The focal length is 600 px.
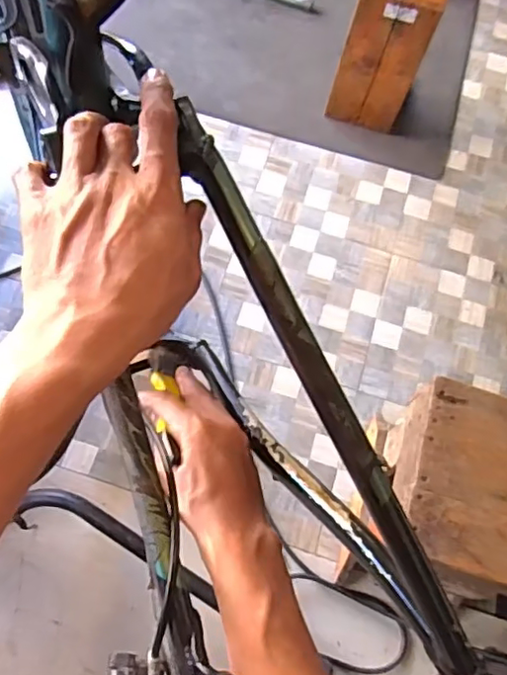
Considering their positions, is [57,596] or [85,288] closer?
[85,288]

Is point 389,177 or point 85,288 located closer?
point 85,288

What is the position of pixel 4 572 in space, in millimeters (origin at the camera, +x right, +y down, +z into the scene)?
(-541, 512, 1246)

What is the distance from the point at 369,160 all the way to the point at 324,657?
1.261 meters

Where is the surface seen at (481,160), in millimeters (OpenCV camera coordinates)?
(638, -494, 1772)

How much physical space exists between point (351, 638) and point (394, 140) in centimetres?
129.3

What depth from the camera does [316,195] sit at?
163.8 centimetres

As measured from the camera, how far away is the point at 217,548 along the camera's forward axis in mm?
427

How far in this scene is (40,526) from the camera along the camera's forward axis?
1.245 metres

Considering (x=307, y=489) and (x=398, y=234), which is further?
(x=398, y=234)

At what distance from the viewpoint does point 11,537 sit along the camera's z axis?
1.260 meters

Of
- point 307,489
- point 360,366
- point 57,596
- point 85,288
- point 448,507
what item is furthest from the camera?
point 360,366

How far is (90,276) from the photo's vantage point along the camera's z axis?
0.297 meters

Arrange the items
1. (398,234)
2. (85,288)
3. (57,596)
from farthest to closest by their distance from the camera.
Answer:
(398,234) > (57,596) > (85,288)

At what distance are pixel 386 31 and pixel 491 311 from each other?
28.22 inches

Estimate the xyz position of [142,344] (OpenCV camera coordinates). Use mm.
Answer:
(-57, 4, 305)

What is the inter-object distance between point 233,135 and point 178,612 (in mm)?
1589

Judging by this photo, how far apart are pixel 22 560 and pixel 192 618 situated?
109.1 centimetres

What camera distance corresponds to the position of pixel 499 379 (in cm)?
150.3

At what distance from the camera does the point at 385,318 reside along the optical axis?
1533 millimetres

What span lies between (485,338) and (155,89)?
1354 mm

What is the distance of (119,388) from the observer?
1.072 ft

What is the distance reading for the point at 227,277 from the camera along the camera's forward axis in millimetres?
1545
